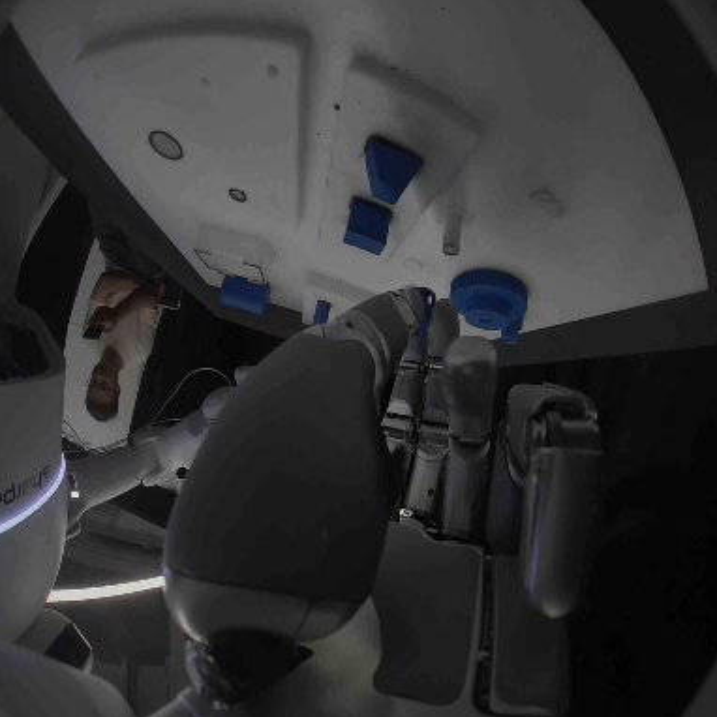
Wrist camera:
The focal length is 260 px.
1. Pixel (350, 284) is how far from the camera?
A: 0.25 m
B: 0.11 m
A: 0.25 m
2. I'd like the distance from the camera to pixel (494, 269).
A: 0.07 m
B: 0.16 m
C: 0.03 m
B: 0.16 m
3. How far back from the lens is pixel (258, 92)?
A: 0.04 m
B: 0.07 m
B: 0.07 m
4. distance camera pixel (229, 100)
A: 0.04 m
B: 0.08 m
B: 0.08 m
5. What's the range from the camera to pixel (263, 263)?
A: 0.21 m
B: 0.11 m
A: 0.21 m
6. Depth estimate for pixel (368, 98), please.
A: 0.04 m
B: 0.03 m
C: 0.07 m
C: 0.07 m
